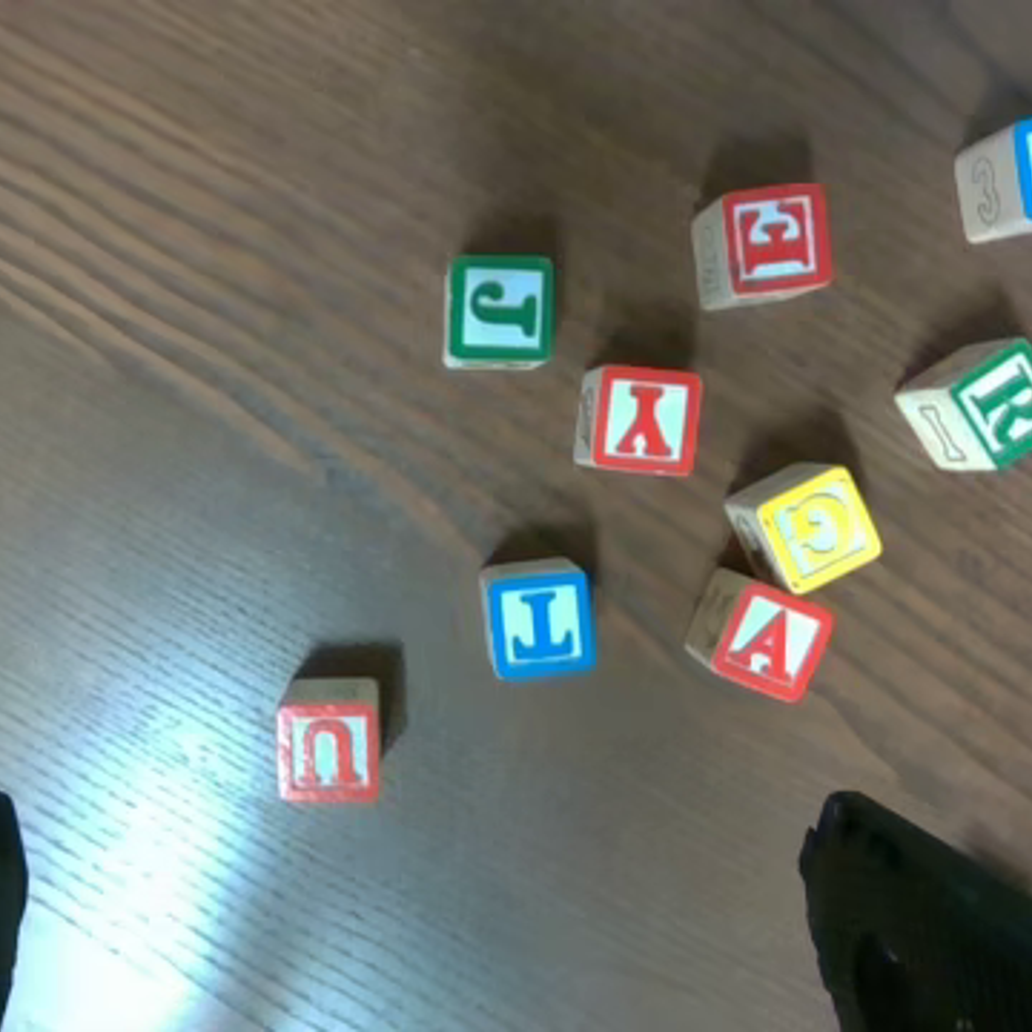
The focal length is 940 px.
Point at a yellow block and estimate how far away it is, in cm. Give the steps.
Location: (812, 520)
Edges: (772, 554), (865, 508)
Size in pixels = √((865 - 772)² + (554 - 508)²) = 104 px
Actual size ≈ 3.1 cm
Distance = focal length × actual size / size in pixels = 940 × 3.1 / 104 = 28.0 cm
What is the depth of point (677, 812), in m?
0.316
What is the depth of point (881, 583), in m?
0.309
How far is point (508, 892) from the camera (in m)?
0.318
